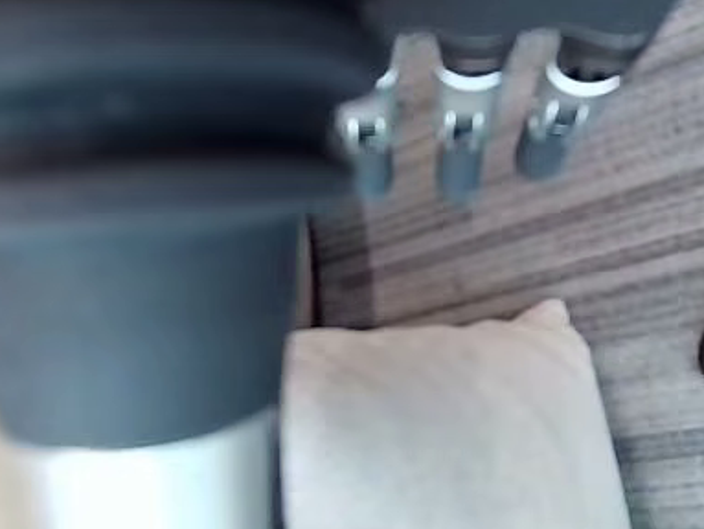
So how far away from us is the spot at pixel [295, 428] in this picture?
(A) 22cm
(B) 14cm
(A) 22cm
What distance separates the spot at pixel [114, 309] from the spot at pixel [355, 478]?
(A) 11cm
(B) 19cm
(B) 19cm
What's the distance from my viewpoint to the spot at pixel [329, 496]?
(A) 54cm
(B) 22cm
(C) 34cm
(B) 22cm
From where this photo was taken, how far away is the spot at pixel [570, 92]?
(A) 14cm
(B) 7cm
(A) 14cm
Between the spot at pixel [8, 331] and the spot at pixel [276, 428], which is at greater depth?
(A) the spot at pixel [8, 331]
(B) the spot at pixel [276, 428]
(B) the spot at pixel [276, 428]
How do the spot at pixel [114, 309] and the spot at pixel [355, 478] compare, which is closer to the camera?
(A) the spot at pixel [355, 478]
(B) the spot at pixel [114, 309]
(B) the spot at pixel [114, 309]
